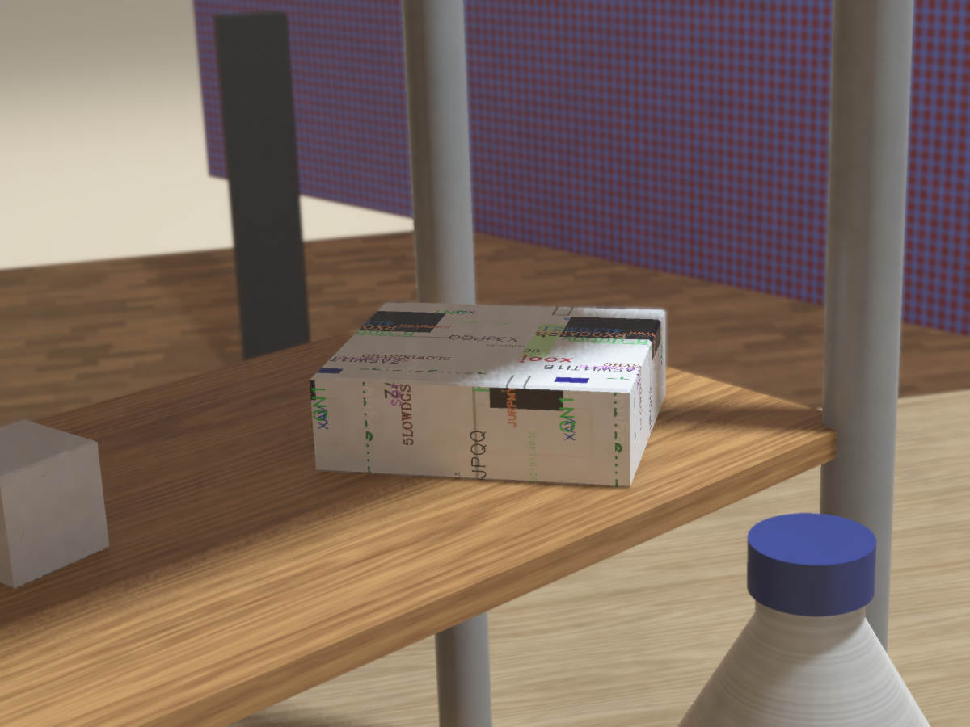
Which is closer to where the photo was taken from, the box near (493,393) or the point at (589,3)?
It's the box near (493,393).
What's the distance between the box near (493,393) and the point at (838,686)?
About 12.0 cm apart.
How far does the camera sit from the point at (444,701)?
Roughly 67.7 cm.
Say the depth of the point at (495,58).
Looks like 483.9 cm.
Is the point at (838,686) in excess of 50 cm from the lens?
No
